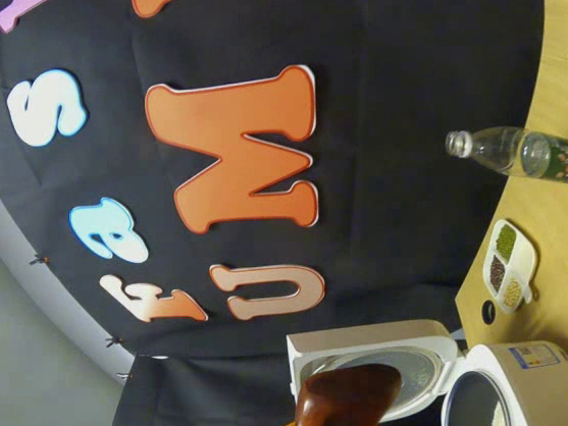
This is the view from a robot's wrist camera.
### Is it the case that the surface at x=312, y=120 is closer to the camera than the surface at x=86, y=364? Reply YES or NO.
YES

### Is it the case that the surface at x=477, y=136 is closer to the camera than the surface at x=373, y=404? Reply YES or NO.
NO

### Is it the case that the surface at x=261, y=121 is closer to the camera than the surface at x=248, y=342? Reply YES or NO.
YES

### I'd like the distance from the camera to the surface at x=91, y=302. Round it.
about 92 centimetres

